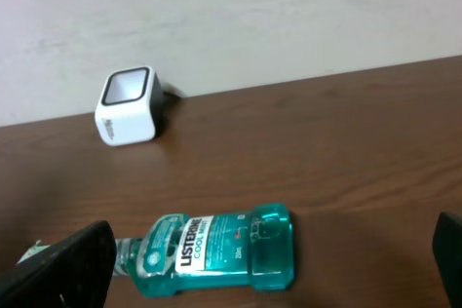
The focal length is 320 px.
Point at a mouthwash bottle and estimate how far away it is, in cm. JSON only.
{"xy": [225, 250], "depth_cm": 25.1}
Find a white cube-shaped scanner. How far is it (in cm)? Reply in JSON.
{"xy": [130, 106], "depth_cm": 47.0}
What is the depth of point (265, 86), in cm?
60.0
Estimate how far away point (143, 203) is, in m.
0.376
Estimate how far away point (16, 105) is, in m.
0.631
